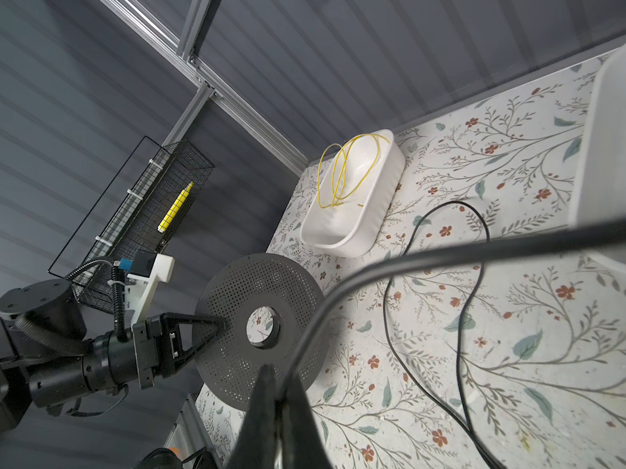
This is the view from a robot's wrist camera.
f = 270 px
How far does the surface at column 565, row 93 lie from the point of view of this shot? (in inches) Round it. -> roughly 15 inches
How much depth separates the surface at column 570, row 12 from the surface at column 90, row 44? (in inches) Round it. -> roughly 7 inches
How far from the camera would you say the surface at column 230, row 360 is? (in inches) Round it. -> roughly 14 inches
